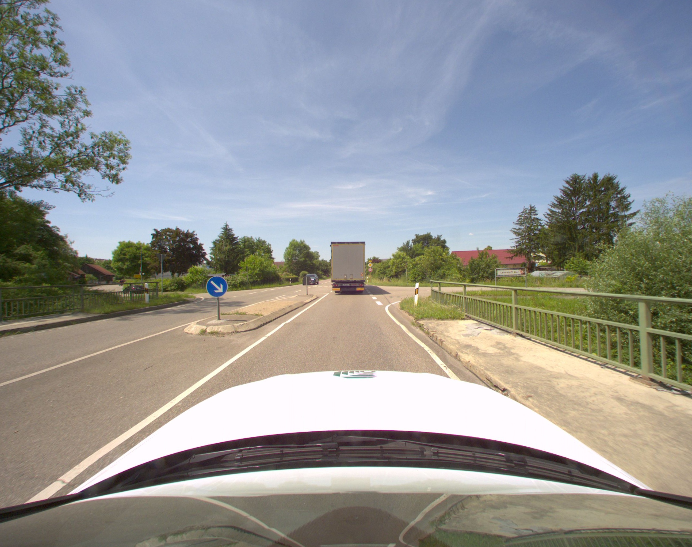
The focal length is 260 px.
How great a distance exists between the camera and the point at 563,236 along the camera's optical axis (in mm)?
56757

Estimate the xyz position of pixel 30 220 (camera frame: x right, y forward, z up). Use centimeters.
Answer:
(-1966, 1656, 327)

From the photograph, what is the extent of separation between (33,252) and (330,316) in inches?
1907

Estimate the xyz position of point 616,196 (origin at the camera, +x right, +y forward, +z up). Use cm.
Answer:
(5743, 5391, 1624)

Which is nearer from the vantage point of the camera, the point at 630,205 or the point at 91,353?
the point at 91,353

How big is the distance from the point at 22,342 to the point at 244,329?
477 centimetres

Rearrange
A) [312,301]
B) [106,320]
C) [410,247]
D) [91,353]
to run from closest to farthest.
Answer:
[91,353]
[106,320]
[312,301]
[410,247]

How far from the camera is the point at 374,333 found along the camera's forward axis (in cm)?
657

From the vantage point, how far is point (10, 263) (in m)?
30.6

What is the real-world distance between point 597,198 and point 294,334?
234 ft

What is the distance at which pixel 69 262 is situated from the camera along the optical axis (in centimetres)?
6374

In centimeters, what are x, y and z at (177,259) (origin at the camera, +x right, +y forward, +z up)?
(-3432, 5365, 272)

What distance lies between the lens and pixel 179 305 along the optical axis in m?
14.0

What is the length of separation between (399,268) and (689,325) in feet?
122

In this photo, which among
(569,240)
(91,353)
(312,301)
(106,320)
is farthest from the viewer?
(569,240)

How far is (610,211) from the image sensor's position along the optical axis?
53.9m

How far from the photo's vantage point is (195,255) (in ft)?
186

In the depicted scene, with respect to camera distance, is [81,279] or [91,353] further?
[81,279]

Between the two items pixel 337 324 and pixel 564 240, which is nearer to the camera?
pixel 337 324

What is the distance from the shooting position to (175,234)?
2093 inches

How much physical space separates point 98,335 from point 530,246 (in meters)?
93.9

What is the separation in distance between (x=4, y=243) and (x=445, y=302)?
22814 millimetres

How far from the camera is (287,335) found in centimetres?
652
